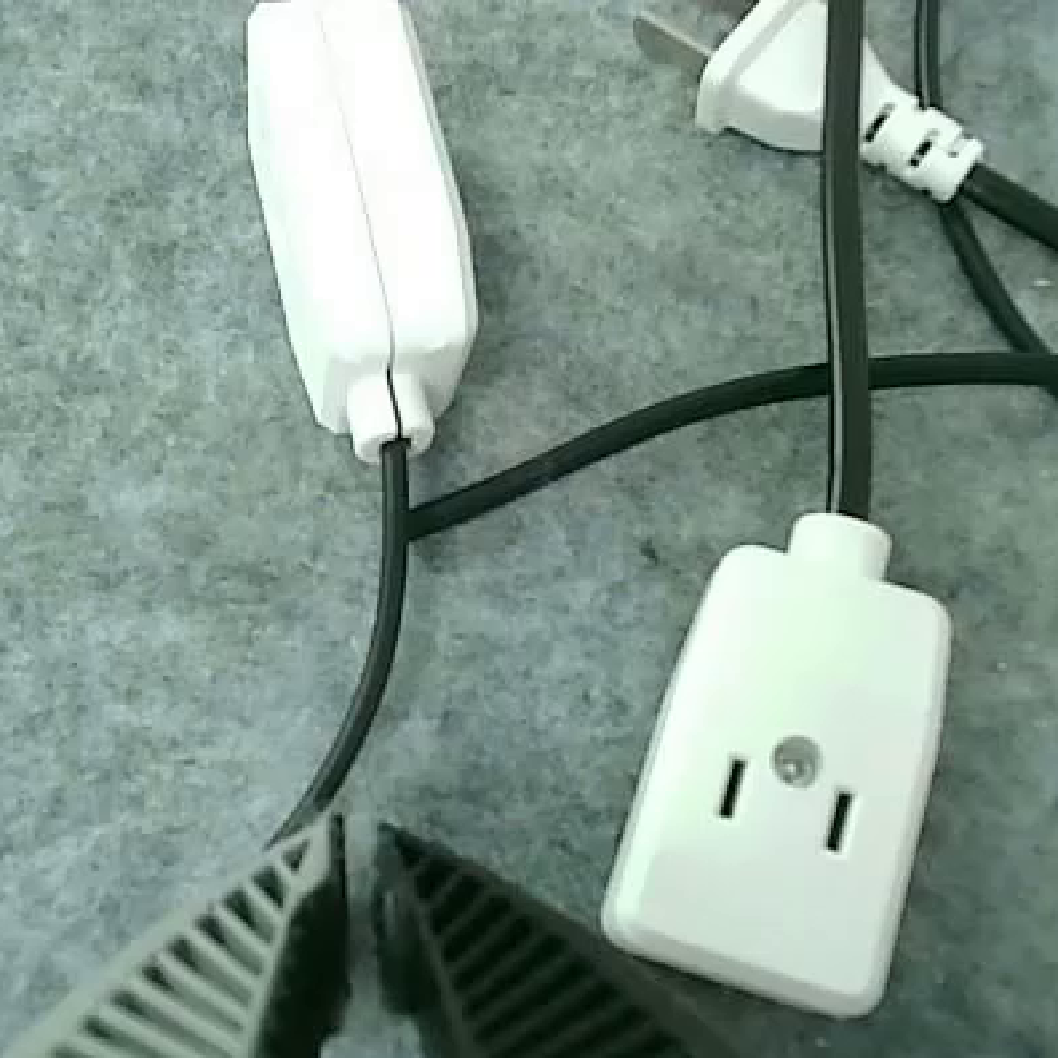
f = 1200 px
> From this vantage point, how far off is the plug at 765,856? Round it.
The plug at 765,856 sits about 0.13 m away.
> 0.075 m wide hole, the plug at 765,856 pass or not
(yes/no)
Yes.
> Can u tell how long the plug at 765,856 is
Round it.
I make the plug at 765,856 about 0.06 m.
